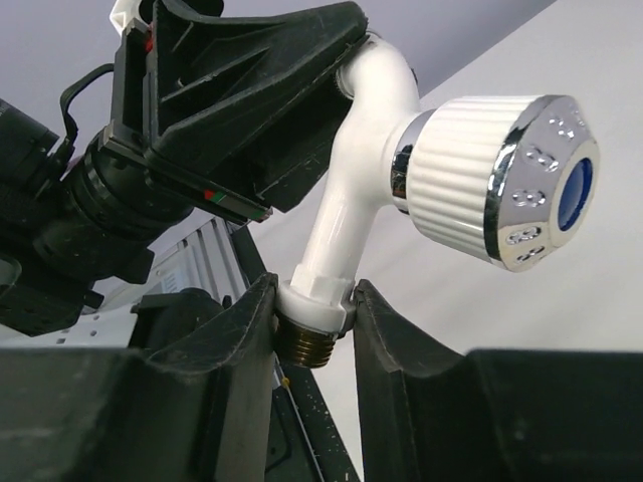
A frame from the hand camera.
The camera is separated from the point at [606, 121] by 42 cm.
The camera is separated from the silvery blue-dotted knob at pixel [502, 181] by 8 cm.
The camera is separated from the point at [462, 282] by 38 cm.
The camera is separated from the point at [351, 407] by 5 cm.
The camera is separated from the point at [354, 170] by 11 cm.
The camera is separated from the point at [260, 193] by 17 cm.
